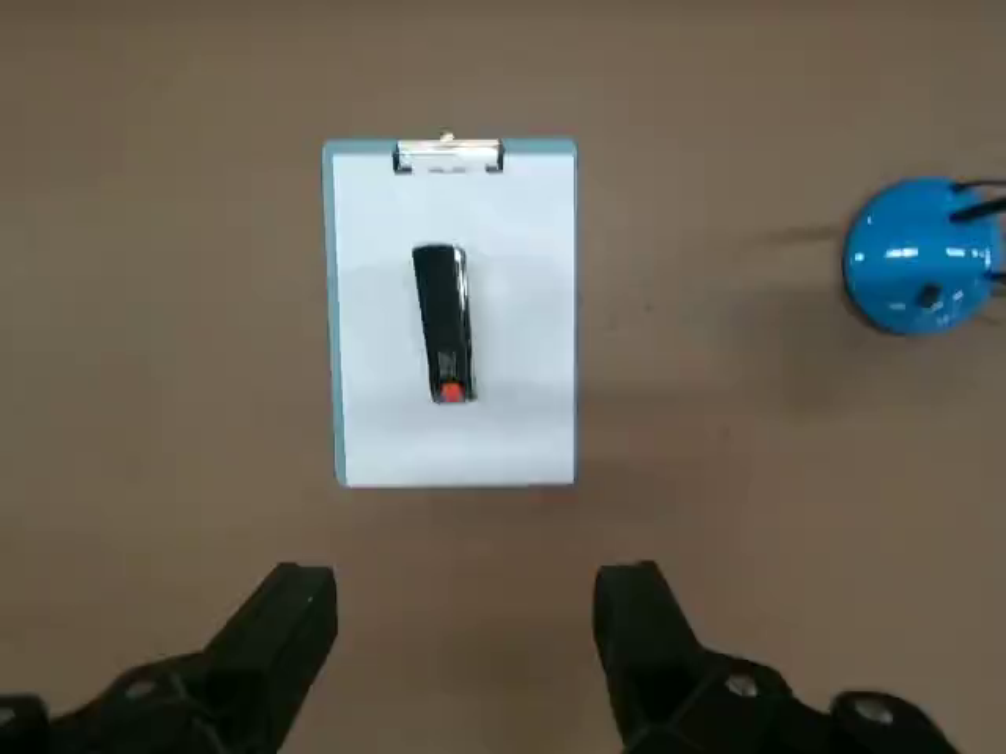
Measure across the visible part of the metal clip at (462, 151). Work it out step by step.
Actual span ≈ 9.4 cm
Edges: (393, 153), (501, 151)
Apparent span = √((501 − 393)² + (153 − 151)²) = 108 px
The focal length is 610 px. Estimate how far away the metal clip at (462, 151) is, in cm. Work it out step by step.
Distance from the camera = focal length × actual span / apparent span = 610 × 9.4 / 108 = 53.1 cm
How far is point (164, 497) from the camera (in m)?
0.563
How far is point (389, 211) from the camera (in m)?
0.532
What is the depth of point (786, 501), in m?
0.572
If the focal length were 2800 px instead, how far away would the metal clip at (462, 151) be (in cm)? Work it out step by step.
Distance from the camera = focal length × actual span / apparent span = 2800 × 9.4 / 108 = 243.7 cm
